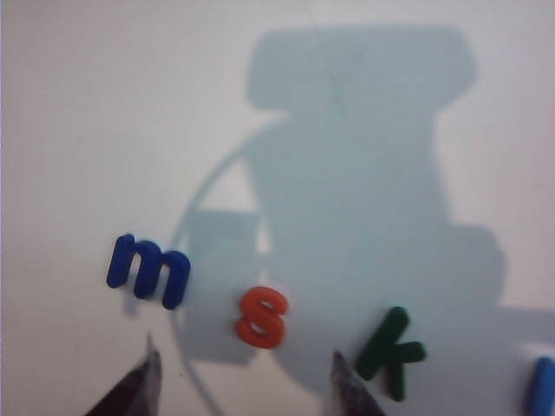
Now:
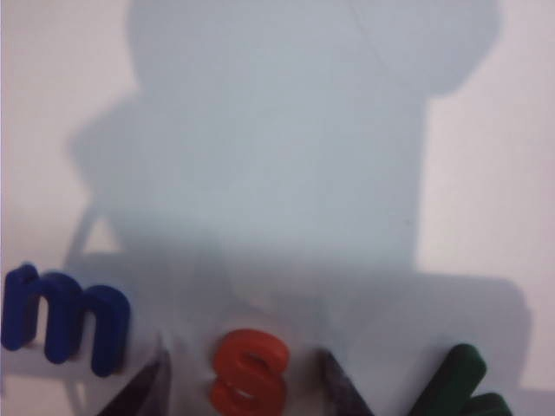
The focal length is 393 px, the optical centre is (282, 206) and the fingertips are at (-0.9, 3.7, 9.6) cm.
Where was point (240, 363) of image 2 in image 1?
[257, 307]
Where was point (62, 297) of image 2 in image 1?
[149, 255]
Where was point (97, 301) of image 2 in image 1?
[171, 260]
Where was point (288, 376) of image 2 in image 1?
[286, 318]
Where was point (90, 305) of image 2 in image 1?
[167, 262]
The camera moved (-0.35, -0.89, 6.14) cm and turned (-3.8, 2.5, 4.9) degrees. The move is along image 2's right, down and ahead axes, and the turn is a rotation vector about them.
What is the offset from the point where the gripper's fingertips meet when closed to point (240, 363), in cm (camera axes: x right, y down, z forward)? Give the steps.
Same point in image 1: (257, 307)
Lens distortion: small
Corrected for the turn = (257, 307) rotated by (3.8, -2.5, -4.9) degrees = (248, 282)
Shift in y = 282 - 363 = -81 px
Pixels from centre = 282 - 206 = 76 px
Depth = (focal length × move down - pixels from centre × move ahead) / shift = (393 × (-0.89) - 76 × 6.14) / (-81) = (-349.77 - 466.64) / (-81) = -816.41 / (-81) = 10.1 cm
Right of the camera = (x - centre x) × depth / focal length = (240 - 282) × 10.1 / 393 = -1.1 cm
Down from the camera = (y - centre y) × depth / focal length = (363 - 206) × 10.1 / 393 = 4.0 cm
Offset = (right, down, depth) - fingertips = (-1.1, 4.0, 10.1) - (-0.9, 3.7, 9.6) = (-0.2, 0.3, 0.5) cm
If I closed now, would that point be between the fingertips? yes
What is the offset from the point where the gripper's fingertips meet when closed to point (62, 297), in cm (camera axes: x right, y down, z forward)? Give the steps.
Same point in image 1: (149, 255)
Lens distortion: small
Corrected for the turn = (149, 255) rotated by (3.8, -2.5, -4.9) degrees = (134, 241)
Shift in x = 134 - 62 = 72 px
Pixels from centre = 134 - 282 = -148 px
Depth = (focal length × move right - pixels from centre × move ahead) / shift = (393 × (-0.35) - (-148) × 6.14) / 72 = (-137.55 - (-908.72)) / 72 = 771.17 / 72 = 10.7 cm
Right of the camera = (x - centre x) × depth / focal length = (62 - 282) × 10.7 / 393 = -6.0 cm
Down from the camera = (y - centre y) × depth / focal length = (297 - 206) × 10.7 / 393 = 2.5 cm
Offset = (right, down, depth) - fingertips = (-6.0, 2.5, 10.7) - (-0.9, 3.7, 9.6) = (-5.1, -1.2, 1.1) cm
If I closed now, would that point be between the fingertips? no
